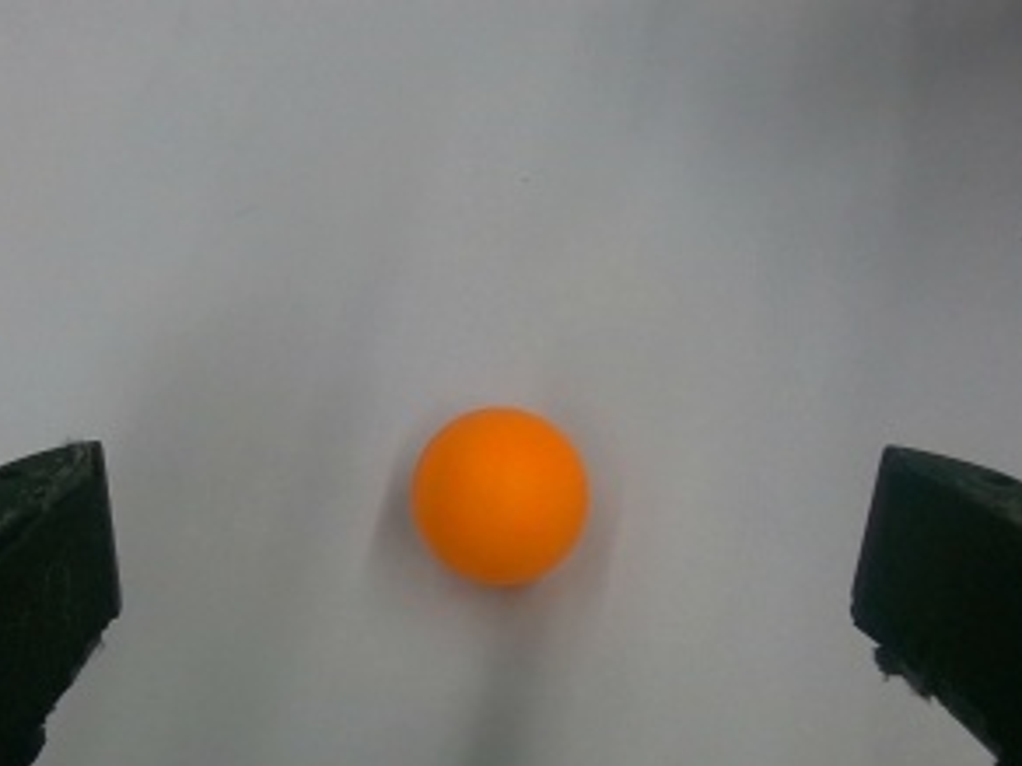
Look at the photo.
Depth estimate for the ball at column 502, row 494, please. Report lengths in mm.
159mm.
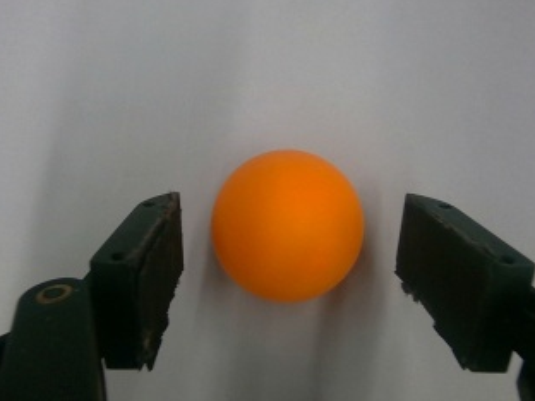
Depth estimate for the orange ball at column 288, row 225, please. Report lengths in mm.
85mm.
